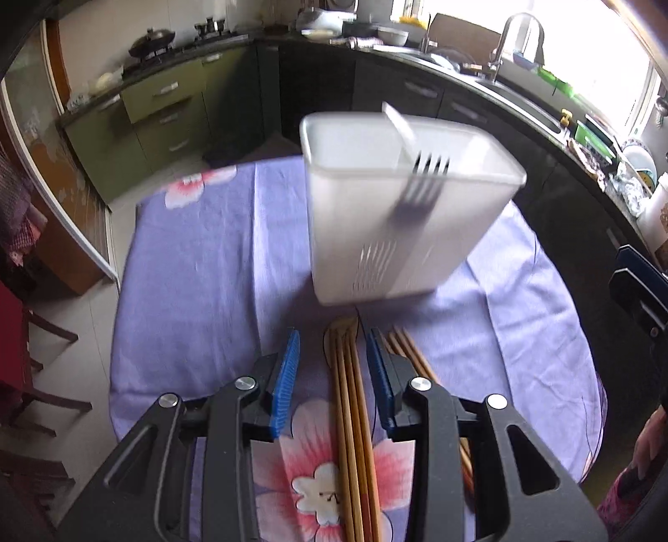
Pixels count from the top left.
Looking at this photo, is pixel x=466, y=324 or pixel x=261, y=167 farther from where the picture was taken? pixel x=261, y=167
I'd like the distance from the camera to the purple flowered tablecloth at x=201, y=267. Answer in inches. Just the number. 10.3
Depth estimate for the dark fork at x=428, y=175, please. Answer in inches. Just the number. 4.5
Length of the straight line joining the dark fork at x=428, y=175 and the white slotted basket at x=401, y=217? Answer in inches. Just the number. 1.3
